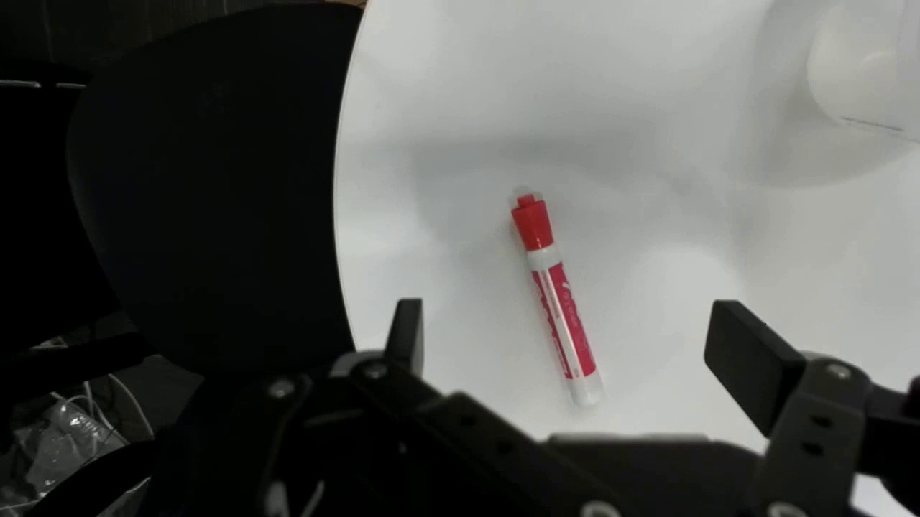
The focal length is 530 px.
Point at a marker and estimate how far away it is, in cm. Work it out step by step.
Position in the image: (532, 217)
Edges: (524, 195), (591, 404)
Size in the image = sqrt((591 - 524)^2 + (404 - 195)^2) = 219 px
True size ≈ 12.2 cm
Depth = focal length * true size / size in the image = 530 * 12.2 / 219 = 29.5 cm
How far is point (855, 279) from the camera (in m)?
0.26
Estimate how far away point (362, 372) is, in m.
0.11
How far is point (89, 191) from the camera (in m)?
0.65
